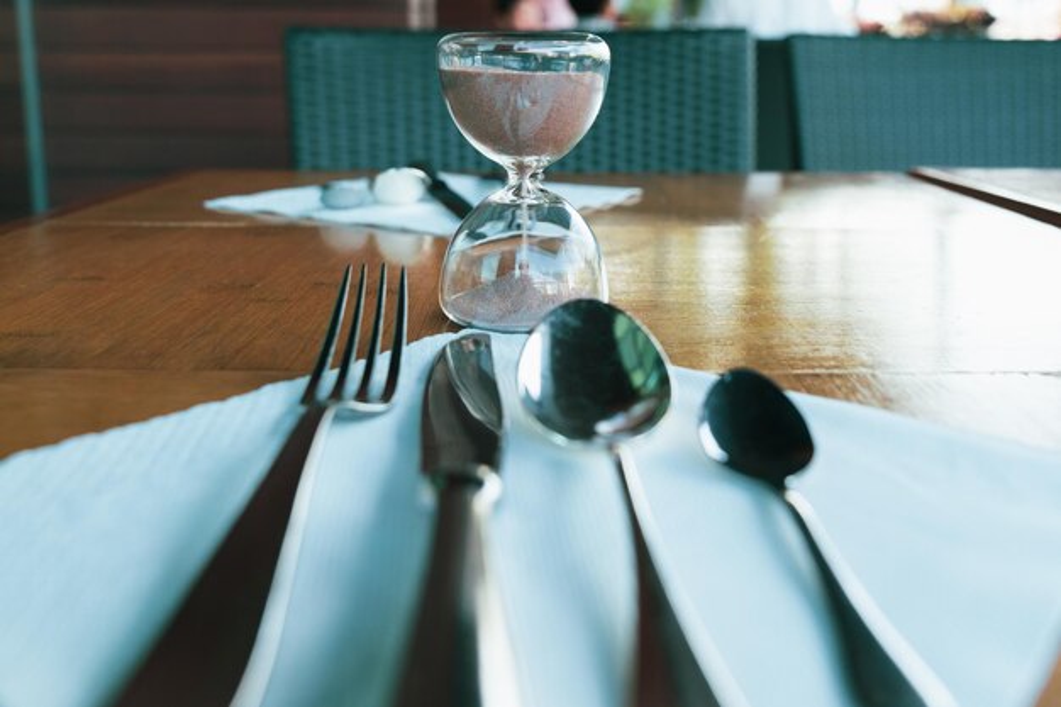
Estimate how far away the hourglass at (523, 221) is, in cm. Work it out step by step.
Edge pixels: (523, 33), (525, 331)
Physical size ~ 13.5 cm
Apparent size = sqrt((525 - 523)**2 + (331 - 33)**2) = 298 px
Focal length ~ 1020 px
Depth = focal length * physical size / apparent size = 1020 * 13.5 / 298 = 46.2 cm
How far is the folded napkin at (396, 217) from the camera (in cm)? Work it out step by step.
Edge pixels: (205, 206), (641, 192)
Physical size ~ 33.7 cm
Apparent size = sqrt((641 - 205)**2 + (206 - 192)**2) = 436 px
Depth = focal length * physical size / apparent size = 1020 * 33.7 / 436 = 78.8 cm
